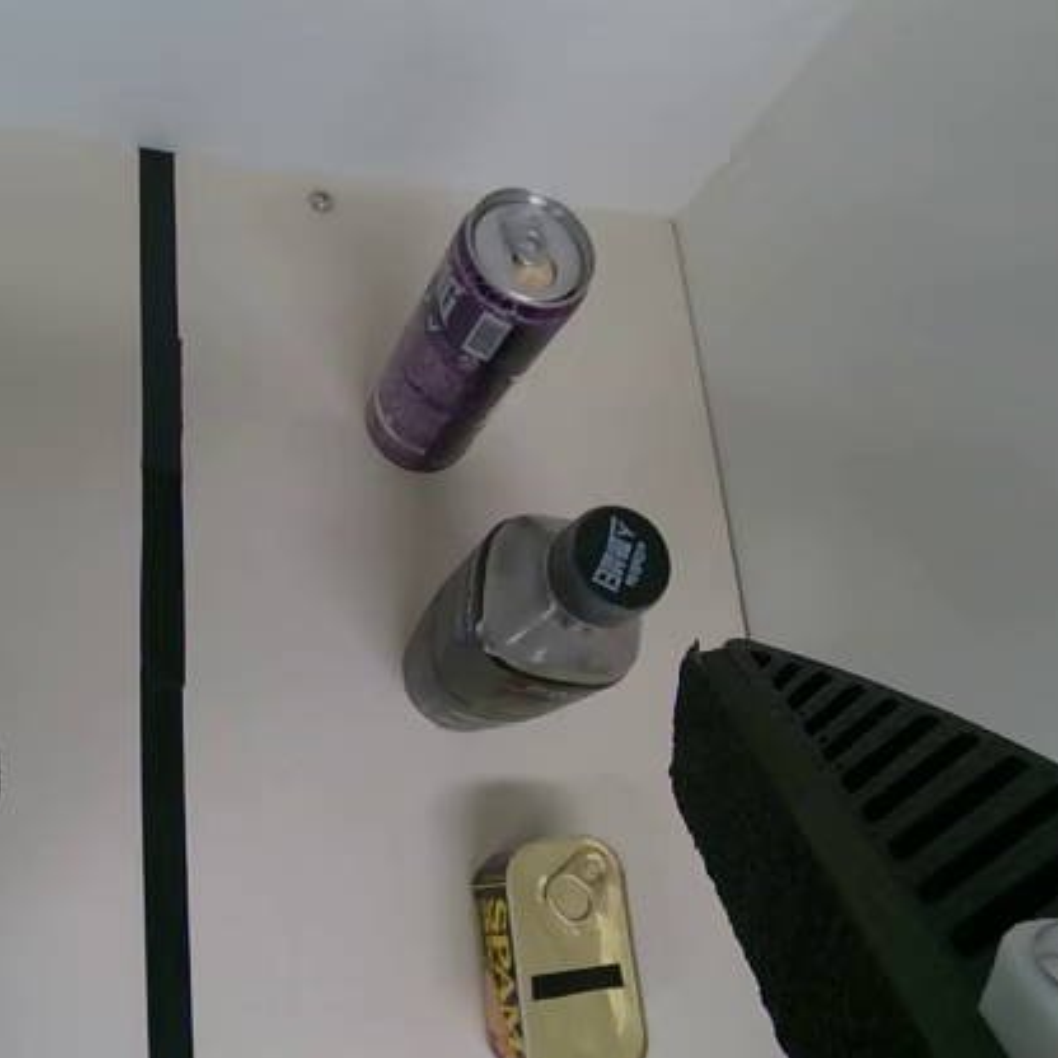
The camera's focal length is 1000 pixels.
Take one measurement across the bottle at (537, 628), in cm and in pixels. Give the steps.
Physical size ~ 7.9 cm
Opposite edges: (524, 516), (547, 710)
Size in the image = sqrt((547 - 524)**2 + (710 - 516)**2) = 195 px
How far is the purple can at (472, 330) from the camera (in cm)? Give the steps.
Physical size ~ 5.2 cm
Opposite edges: (421, 303), (531, 361)
Size in the image = sqrt((531 - 421)**2 + (361 - 303)**2) = 124 px
Depth = focal length * physical size / size in the image = 1000 * 5.2 / 124 = 41.9 cm
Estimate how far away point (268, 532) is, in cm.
48.4
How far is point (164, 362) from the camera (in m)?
0.495
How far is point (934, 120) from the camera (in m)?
0.429
